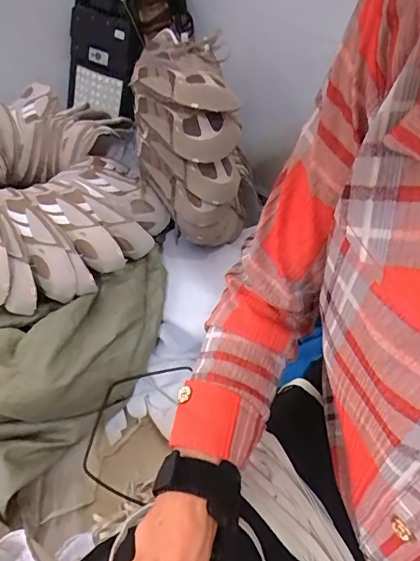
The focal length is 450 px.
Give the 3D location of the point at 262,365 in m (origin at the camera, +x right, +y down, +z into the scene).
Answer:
(0.039, 0.064, 0.335)

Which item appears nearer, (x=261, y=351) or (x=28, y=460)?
(x=261, y=351)

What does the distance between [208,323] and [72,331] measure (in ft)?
1.331

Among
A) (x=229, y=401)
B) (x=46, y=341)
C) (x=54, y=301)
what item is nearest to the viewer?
(x=229, y=401)

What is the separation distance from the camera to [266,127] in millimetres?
1275

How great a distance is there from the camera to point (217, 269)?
37.74 inches

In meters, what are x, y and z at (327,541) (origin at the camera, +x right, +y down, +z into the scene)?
(0.091, 0.201, 0.345)

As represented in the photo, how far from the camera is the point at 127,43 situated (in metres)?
1.216

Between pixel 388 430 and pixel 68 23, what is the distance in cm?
136.0

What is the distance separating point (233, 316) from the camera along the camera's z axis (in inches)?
13.37

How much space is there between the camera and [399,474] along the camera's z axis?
8.57 inches

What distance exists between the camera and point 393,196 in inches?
7.88

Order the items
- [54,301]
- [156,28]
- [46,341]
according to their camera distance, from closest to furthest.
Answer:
[46,341]
[54,301]
[156,28]

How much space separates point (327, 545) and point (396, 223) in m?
0.270

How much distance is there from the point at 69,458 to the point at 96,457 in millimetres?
54

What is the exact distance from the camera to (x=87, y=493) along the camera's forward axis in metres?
0.727

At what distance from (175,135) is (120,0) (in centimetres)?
69.5

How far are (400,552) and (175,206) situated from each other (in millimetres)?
691

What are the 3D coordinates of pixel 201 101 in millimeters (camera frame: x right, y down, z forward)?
(-14, -272, 682)

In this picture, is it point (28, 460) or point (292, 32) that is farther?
point (292, 32)

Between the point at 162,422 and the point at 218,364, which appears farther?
the point at 162,422

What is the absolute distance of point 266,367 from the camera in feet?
1.104

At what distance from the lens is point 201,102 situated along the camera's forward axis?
26.86 inches
